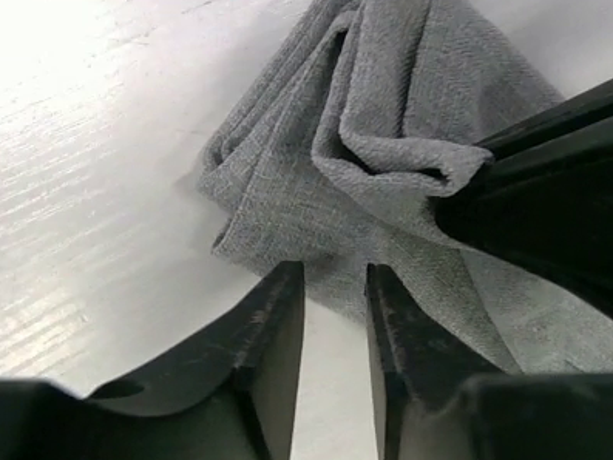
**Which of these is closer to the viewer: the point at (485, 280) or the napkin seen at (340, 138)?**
napkin seen at (340, 138)

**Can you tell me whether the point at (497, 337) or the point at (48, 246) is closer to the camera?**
point at (48, 246)

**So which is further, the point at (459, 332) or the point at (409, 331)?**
point at (459, 332)

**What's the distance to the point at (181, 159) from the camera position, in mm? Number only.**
161

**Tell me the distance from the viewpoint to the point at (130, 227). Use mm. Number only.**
164

